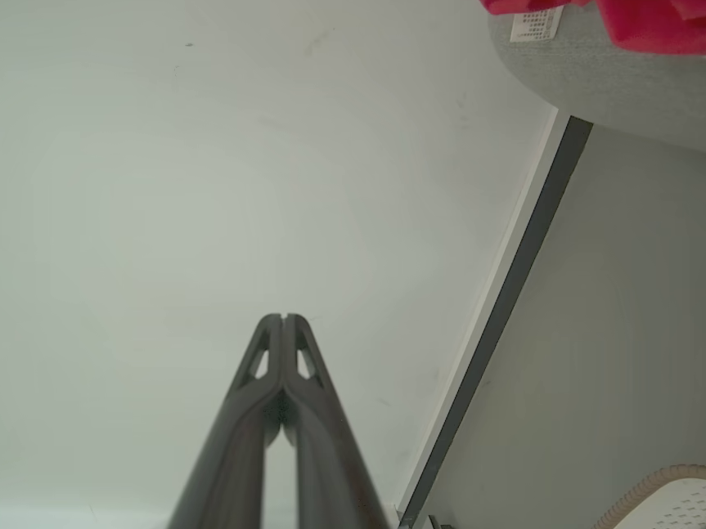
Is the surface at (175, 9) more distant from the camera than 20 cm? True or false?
True

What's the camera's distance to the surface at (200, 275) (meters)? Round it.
0.64 m

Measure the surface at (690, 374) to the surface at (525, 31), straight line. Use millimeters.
444 mm

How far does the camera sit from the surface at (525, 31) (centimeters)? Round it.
28 cm

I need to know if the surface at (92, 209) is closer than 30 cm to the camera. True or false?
False

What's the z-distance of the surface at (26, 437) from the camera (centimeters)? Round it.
70 cm

